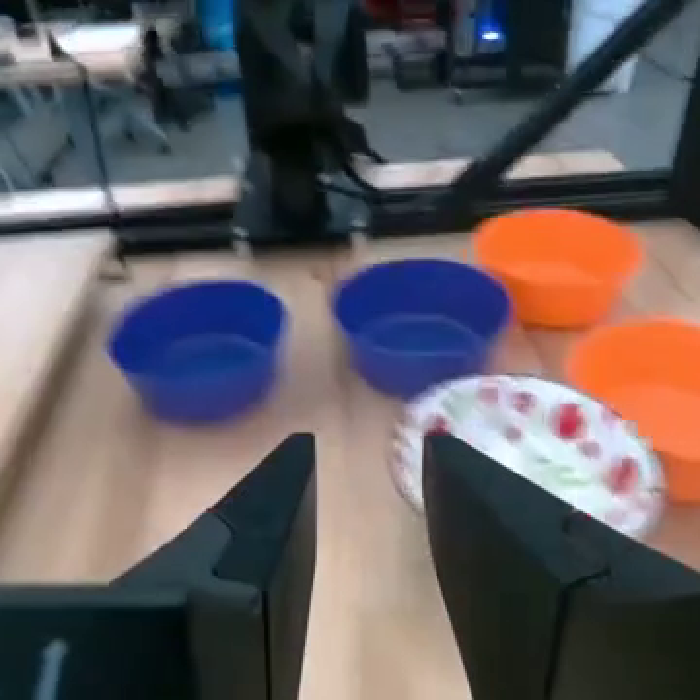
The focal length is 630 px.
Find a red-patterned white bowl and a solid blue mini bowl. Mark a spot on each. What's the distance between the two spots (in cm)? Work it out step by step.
Red-patterned white bowl: pixel (547, 430), depth ≈ 33.9 cm
Solid blue mini bowl: pixel (197, 337), depth ≈ 47.1 cm
Difference across the image ≈ 22.0 cm
Depth difference = 47.1 − 33.9 = 13.2 cm
Total distance = √(difference across the image² + depth difference²) = √(22.0² + 13.2²) = 25.7 cm
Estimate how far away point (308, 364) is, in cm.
45.3
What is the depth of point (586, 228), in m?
0.498
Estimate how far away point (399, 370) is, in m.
0.396
